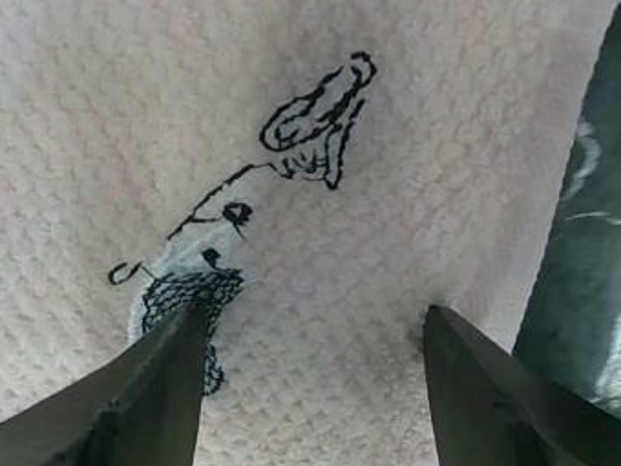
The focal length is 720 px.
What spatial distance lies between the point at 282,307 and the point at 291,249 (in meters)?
0.013

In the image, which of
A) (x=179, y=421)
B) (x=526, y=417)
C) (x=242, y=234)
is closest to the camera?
(x=526, y=417)

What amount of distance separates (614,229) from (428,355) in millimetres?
45

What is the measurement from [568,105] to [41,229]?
0.344ft

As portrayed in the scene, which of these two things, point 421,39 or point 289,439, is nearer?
point 421,39

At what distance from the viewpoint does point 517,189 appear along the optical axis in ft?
0.449

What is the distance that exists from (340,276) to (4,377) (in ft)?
0.250

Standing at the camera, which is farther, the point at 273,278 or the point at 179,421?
the point at 273,278

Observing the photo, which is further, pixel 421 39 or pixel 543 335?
pixel 543 335

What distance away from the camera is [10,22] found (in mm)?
132

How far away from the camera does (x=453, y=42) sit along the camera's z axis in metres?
0.126

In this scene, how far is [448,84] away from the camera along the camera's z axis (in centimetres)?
12.9

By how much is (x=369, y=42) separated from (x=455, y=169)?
2.8 centimetres

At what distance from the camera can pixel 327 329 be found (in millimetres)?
147

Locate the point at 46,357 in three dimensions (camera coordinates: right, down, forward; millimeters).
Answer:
(-56, 26, 153)

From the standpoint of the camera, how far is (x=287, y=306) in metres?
0.146

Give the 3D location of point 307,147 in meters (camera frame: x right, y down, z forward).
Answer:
(0.000, -0.016, 0.135)

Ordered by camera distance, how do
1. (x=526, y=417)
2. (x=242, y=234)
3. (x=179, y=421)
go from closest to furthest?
(x=526, y=417) → (x=179, y=421) → (x=242, y=234)

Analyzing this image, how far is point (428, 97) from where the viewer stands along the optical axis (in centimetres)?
13.0

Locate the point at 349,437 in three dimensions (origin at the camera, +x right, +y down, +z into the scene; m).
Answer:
(0.009, 0.044, 0.154)

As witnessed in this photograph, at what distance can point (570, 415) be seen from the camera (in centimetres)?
8.9

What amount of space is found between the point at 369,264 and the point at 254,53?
1.80 inches

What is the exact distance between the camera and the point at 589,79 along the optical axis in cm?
13.0
